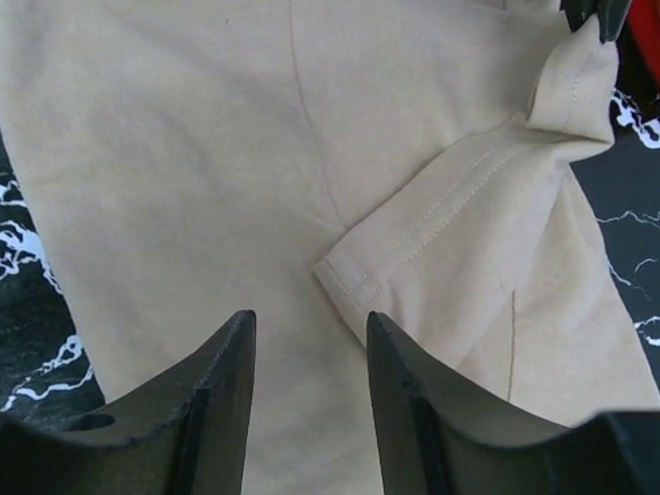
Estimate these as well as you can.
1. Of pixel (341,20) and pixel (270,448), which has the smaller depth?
The closer one is pixel (270,448).
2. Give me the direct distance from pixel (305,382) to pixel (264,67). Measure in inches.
roughly 4.4 inches
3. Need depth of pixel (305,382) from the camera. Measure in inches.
That's 7.0 inches.
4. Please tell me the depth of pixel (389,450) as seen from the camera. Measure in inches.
Roughly 4.3 inches.
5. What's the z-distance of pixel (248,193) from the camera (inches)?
I'd say 7.1 inches.
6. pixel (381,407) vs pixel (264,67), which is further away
Pixel (264,67), I'd say.
